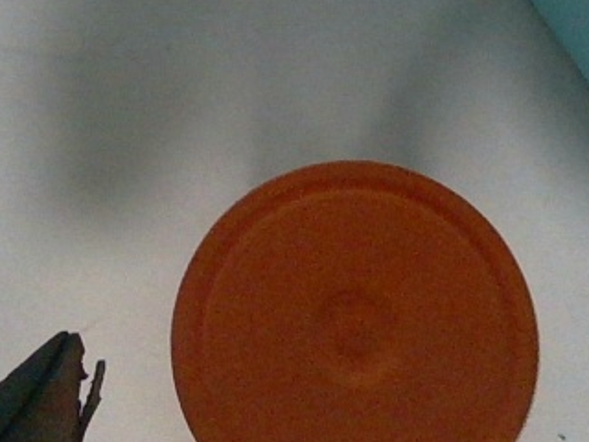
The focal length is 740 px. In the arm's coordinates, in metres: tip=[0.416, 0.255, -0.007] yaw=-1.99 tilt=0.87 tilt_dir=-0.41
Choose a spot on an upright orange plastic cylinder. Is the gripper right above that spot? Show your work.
Upright orange plastic cylinder: at (356, 347)
Going straight down, the gripper lands at: (349, 339)
Offset right in the picture ≈ 0.000 m
Offset up in the picture ≈ -0.002 m
Picture right, in the arm's axes = (cos(yaw), sin(yaw)) = (cos(-1.99), sin(-1.99)) = (-0.407, -0.913)
Picture up, in the arm's axes = (-sin(yaw), cos(yaw)) = (0.913, -0.407)
Move = offset right * picture right + offset up * picture up = 0.000 * (-0.407, -0.913) + (-0.002) * (0.913, -0.407) = (-0.002, 0.001) m
New position = tip + move = (0.416, 0.255) + (-0.002, 0.001) = (0.414, 0.256) m
Length of the move = sqrt((-0.002)^2 + 0.001^2) = 0.002 m
Lined up (within 0.02 m)? 0.002 < 0.02, so yes
